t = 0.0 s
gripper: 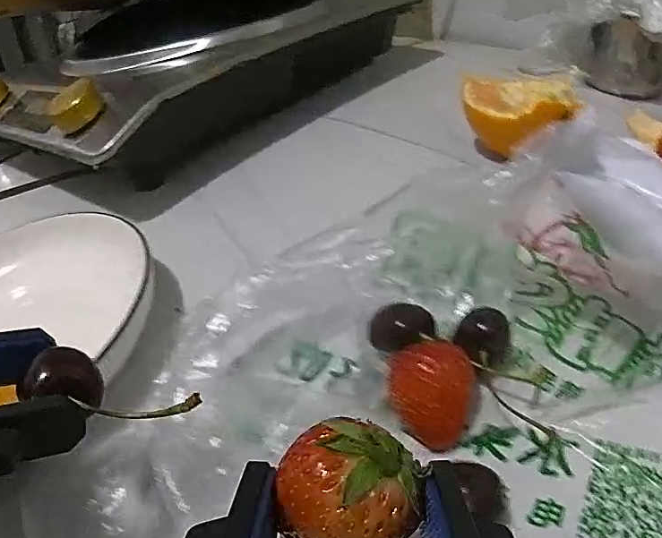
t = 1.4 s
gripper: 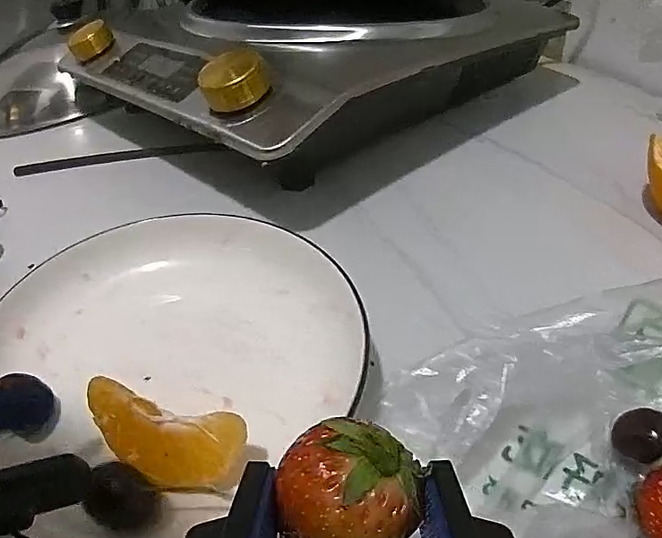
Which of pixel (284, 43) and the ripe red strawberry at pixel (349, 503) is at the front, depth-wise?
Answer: the ripe red strawberry at pixel (349, 503)
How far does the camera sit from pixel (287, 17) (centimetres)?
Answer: 37.9 cm
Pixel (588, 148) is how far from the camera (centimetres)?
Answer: 41.6 cm
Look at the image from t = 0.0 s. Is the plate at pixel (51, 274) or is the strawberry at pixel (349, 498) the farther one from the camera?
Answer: the plate
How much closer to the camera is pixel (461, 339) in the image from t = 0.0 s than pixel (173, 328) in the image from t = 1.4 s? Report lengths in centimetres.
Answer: 3.9 cm
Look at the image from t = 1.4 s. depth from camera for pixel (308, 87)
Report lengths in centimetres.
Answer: 30.4 cm
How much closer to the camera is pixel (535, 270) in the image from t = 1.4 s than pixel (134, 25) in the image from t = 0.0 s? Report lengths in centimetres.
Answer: 19.8 cm
